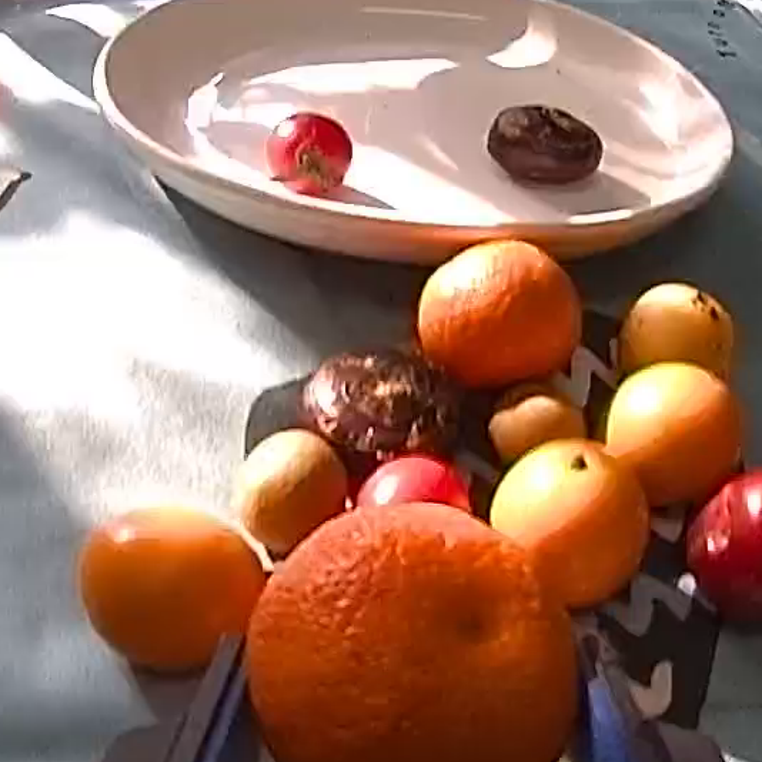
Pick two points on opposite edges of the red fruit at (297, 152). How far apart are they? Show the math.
Actual span ≈ 3.0 cm
Edge pixels: (264, 147), (351, 160)
Apparent span = √((351 − 264)² + (160 − 147)²) = 88 px
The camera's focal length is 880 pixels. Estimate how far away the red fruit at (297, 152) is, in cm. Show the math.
Distance = focal length × actual span / apparent span = 880 × 3.0 / 88 = 30.0 cm
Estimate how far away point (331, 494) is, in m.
0.202
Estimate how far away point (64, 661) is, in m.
0.180
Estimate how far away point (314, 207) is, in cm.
24.3
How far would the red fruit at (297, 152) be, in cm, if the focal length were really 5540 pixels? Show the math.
Distance = focal length × actual span / apparent span = 5540 × 3.0 / 88 = 188.9 cm
